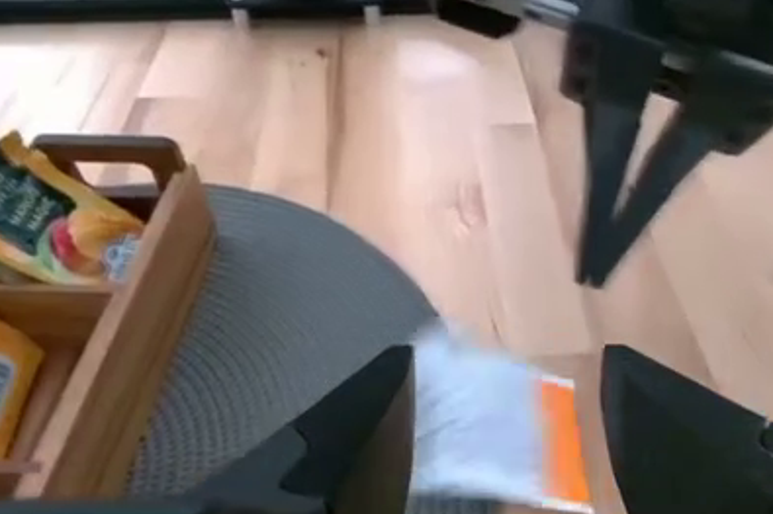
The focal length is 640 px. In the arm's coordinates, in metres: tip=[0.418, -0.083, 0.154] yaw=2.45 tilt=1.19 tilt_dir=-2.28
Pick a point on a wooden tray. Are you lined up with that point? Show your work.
Wooden tray: pixel (106, 329)
Going straight down, the gripper lands: below the image
Gap right in the image ≈ -0.139 m
Gap up in the image ≈ 0.093 m
Image right, in the arm's axes = (cos(yaw), sin(yaw)) = (cos(2.45), sin(2.45)) = (-0.770, 0.638)
Image up, in the arm's axes = (-sin(yaw), cos(yaw)) = (-0.638, -0.770)
Move = gap right * image right + gap up * image up = -0.139 * (-0.770, 0.638) + 0.093 * (-0.638, -0.770) = (0.048, -0.160) m
Target = tip + move = (0.418, -0.083) + (0.048, -0.160) = (0.466, -0.243) m
Distance to move = sqrt(0.048^2 + (-0.160)^2) = 0.167 m
Lined up (within 0.02 m)? 0.167 >= 0.02, so no
